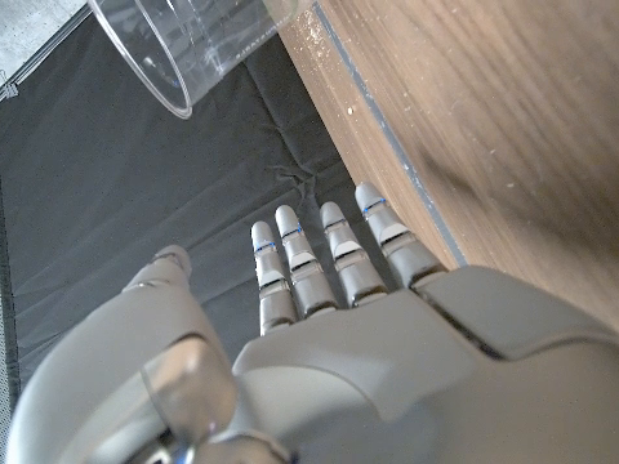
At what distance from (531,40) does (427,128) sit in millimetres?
84

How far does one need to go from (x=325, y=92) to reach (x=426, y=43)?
282mm

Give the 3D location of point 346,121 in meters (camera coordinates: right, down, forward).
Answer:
(0.042, -0.124, 0.364)

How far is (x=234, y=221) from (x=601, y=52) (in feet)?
1.690

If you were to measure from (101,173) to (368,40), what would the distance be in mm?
705

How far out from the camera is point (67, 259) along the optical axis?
609mm

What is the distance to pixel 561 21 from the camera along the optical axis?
8.3 cm

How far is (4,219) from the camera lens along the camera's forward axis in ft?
2.273

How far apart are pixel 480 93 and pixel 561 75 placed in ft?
0.113

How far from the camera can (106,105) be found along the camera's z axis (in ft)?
2.261

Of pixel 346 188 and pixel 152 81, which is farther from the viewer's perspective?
pixel 346 188

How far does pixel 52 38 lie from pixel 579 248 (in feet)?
4.208

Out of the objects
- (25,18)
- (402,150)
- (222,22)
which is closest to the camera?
(222,22)

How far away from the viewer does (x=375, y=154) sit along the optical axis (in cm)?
30.4

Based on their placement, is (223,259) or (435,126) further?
(223,259)

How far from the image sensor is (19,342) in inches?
23.02

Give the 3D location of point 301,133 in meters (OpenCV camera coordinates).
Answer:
(-0.020, -0.173, 0.557)

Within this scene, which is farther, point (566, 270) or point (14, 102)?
point (14, 102)

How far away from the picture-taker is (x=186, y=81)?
5.80 inches

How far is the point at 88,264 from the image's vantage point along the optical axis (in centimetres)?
59.2

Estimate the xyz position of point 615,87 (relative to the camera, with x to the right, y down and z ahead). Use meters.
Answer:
(0.072, -0.032, 0.079)

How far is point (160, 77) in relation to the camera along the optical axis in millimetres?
135

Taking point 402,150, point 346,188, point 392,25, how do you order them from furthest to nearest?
point 346,188, point 402,150, point 392,25
